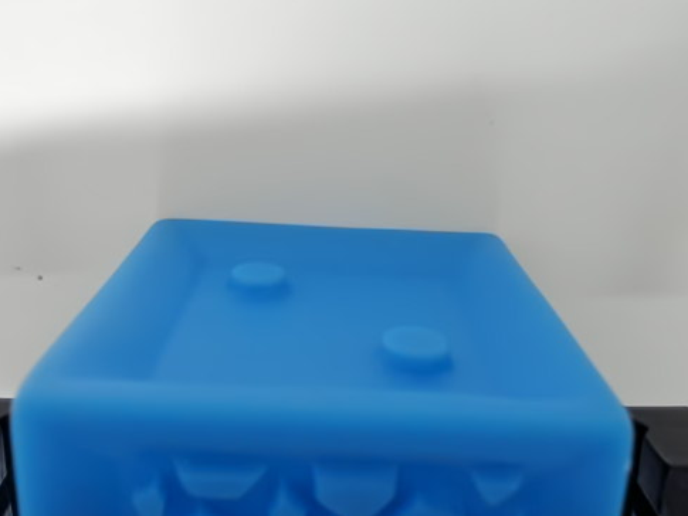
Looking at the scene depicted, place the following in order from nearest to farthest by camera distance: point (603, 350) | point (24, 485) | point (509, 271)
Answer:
point (24, 485)
point (509, 271)
point (603, 350)

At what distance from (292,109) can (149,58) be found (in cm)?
2.2

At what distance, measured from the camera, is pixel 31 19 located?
0.334ft

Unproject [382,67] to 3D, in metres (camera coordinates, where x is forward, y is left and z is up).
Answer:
(0.104, -0.006, 0.028)

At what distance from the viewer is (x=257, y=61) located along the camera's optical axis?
104mm

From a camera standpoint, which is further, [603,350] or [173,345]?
[603,350]

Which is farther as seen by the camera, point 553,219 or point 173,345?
point 553,219

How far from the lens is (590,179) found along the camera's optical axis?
4.31 inches

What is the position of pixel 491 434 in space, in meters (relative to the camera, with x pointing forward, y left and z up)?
(0.066, -0.013, -0.016)

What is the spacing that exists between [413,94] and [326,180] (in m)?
0.018

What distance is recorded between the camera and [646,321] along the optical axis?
117mm

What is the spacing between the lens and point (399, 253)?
0.104 meters

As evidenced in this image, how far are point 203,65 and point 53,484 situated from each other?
62mm

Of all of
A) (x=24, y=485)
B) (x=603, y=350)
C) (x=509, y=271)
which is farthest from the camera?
(x=603, y=350)

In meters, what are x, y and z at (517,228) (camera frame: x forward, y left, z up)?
(0.112, -0.027, 0.005)

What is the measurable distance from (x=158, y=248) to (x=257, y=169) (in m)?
0.021

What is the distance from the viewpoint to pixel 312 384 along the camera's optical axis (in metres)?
0.068

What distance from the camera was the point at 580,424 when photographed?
0.214ft

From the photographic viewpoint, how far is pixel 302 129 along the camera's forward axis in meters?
0.107

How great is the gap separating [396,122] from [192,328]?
47 millimetres

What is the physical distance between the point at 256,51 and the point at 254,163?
1.7 centimetres

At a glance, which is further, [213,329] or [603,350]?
[603,350]

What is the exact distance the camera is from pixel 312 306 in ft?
0.279
